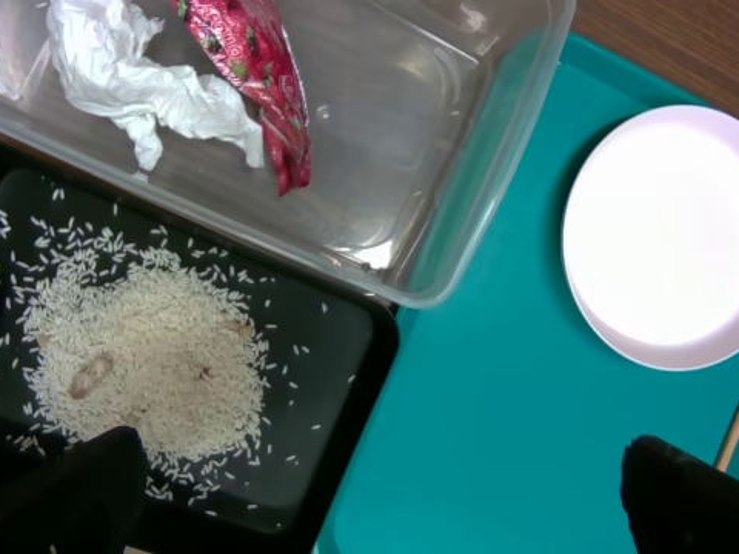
Query: What would it take, sideways and vertically, for the arm to point at the red wrapper at x=254, y=70, in cm?
Result: left by 7.6, up by 5.4
Query: Still short of the black tray at x=339, y=383 after the jaws advance 50 cm straight ahead? Write 1 for yes and 0 for no.
Result: 0
Query: Determine the axial distance between the fingertips and the red wrapper at x=254, y=70. In cm, please.
Result: 23.9
Query: The black tray at x=339, y=383 is to the right of the end effector, true? Write 1 for yes and 0 for no.
Result: 0
